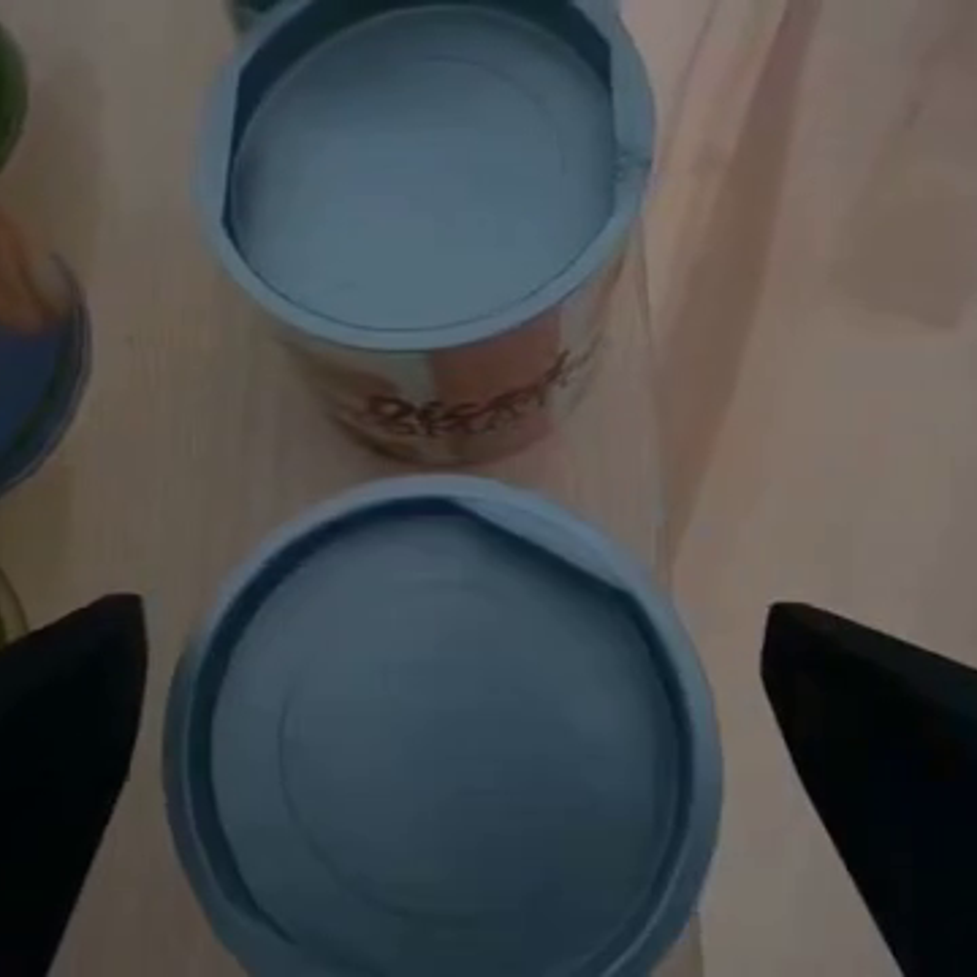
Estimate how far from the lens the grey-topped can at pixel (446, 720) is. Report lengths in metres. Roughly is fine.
0.10 m

